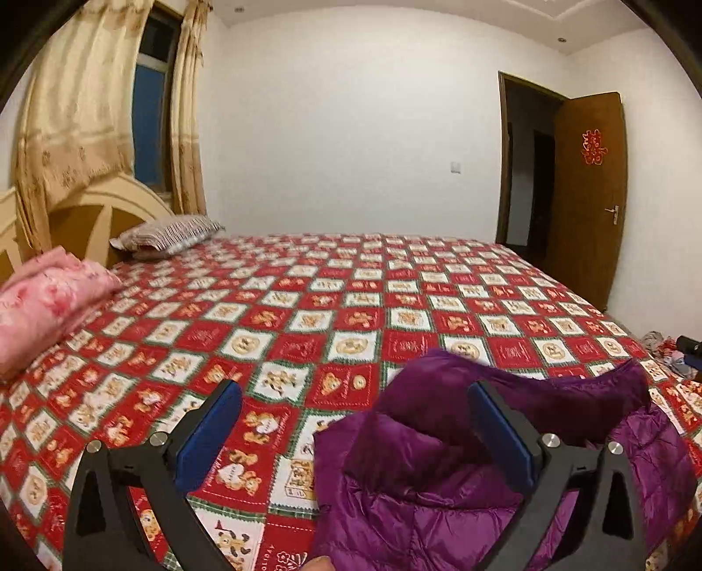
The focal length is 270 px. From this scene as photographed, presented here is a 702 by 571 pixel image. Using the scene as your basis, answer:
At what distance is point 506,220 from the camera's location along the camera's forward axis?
11.606 feet

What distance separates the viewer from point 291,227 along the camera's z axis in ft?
6.94

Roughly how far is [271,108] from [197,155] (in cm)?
72.5

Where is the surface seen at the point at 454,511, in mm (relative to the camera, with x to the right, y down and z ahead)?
(87, 180, 171)

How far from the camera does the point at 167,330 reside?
46.7cm

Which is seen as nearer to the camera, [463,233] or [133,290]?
[133,290]

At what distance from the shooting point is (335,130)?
179.4 centimetres

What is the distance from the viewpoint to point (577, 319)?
0.50m

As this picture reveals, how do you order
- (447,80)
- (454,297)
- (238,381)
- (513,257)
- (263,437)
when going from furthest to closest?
(447,80) → (513,257) → (454,297) → (238,381) → (263,437)

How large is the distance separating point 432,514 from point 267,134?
92.06 inches

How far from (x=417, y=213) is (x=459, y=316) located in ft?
5.74

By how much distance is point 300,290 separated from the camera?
0.67 meters

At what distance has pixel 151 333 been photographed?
1.488ft

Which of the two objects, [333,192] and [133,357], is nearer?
[133,357]

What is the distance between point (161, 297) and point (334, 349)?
1.790ft

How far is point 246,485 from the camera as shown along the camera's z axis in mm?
214

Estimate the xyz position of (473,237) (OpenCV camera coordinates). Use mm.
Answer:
(1045, -572, 2158)

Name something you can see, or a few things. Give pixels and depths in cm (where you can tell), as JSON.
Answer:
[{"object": "bed", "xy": [351, 308], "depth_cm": 57.0}, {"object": "purple puffer jacket", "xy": [505, 475]}]
